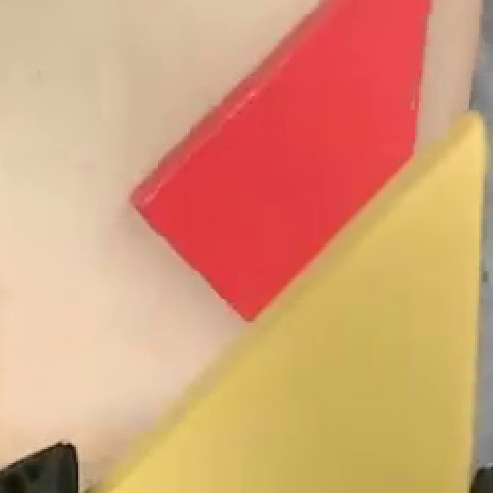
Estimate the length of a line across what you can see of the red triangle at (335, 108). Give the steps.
Real size ≈ 6.1 cm
Edge pixels: (189, 259), (428, 13)
Size in pixels = √((428 − 189)² + (259 − 13)²) = 343 px
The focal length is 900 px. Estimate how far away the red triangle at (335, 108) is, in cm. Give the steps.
Depth = focal length × real size ÷ size in pixels = 900 × 6.1 ÷ 343 = 16.0 cm
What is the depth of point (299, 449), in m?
0.109
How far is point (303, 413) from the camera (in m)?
0.107
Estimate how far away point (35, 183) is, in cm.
16.0
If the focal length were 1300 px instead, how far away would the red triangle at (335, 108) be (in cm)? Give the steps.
Depth = focal length × real size ÷ size in pixels = 1300 × 6.1 ÷ 343 = 23.1 cm
